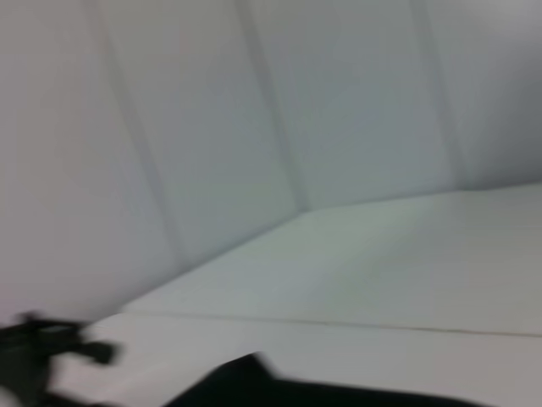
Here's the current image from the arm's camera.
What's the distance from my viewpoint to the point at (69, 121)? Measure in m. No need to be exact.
Close to 0.89 m.

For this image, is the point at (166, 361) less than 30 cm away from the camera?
nope

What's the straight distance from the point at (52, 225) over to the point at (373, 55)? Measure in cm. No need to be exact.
Estimated: 70 cm.

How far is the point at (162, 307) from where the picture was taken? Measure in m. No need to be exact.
0.85 m, roughly.

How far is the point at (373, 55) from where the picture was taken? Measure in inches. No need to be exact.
Roughly 42 in from the viewpoint.

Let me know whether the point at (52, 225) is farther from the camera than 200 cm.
nope

